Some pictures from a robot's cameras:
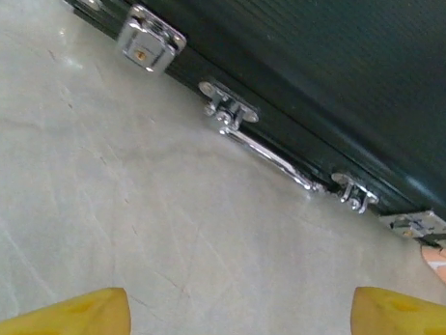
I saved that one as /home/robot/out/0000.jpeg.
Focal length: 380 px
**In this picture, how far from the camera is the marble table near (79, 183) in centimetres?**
Approximately 19.1 cm

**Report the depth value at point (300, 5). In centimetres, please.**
Approximately 18.3 cm

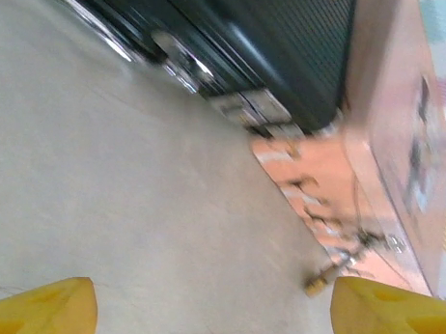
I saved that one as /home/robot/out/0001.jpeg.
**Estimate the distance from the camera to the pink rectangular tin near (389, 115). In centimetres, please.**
Approximately 25.4 cm

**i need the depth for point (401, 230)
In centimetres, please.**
Approximately 28.3 cm

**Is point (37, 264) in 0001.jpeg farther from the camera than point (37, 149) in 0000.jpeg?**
No

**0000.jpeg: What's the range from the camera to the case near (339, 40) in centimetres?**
Approximately 19.1 cm

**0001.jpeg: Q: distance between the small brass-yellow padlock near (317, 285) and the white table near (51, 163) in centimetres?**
Approximately 25.2 cm

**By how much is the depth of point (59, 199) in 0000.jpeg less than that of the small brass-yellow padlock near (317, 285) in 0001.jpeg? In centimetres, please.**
14.6 cm

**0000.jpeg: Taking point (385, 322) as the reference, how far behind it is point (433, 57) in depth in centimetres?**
Approximately 15.3 cm

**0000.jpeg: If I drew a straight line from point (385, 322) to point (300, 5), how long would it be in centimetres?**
Approximately 15.5 cm

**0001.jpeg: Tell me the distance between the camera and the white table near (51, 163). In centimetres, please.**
Approximately 16.3 cm

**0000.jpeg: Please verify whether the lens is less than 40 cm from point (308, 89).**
Yes

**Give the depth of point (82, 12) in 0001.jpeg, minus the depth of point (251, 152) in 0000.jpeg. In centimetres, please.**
-7.9 cm

